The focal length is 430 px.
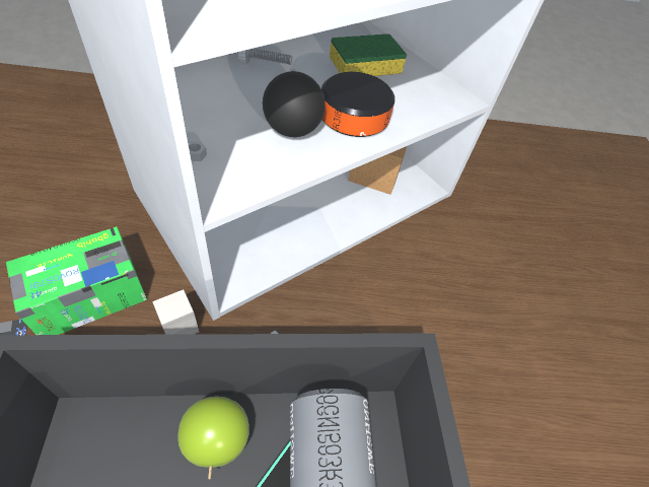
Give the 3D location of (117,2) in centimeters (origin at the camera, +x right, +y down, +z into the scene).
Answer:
(-13.4, -15.6, 27.7)

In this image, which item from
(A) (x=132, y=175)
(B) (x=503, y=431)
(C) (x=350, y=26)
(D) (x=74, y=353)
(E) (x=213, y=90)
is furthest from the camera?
(C) (x=350, y=26)

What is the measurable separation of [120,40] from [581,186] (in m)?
0.734

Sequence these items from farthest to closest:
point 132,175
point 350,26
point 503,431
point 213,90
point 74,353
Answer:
point 350,26 > point 132,175 > point 213,90 > point 503,431 > point 74,353

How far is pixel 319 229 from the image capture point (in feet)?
1.988

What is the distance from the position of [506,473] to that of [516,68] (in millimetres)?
2455

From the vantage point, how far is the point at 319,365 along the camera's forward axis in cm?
40.9

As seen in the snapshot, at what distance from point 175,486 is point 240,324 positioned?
17.7 cm

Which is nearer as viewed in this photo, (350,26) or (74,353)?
(74,353)

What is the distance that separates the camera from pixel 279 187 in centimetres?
42.4

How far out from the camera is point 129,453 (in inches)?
16.30

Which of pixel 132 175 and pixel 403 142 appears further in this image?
pixel 132 175

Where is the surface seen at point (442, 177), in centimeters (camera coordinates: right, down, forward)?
(18.7, -10.5, 67.6)

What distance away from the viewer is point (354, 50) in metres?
0.551

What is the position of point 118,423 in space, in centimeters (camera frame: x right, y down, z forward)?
(-20.8, 18.1, 42.9)

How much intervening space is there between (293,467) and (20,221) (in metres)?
0.488

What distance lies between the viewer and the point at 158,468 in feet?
1.341

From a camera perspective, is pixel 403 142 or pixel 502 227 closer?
pixel 403 142

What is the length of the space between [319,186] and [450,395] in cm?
34.9

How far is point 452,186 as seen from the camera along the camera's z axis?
0.667 meters

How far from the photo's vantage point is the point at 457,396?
0.486 m

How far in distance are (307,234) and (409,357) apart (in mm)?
250

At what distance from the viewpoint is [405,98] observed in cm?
54.4
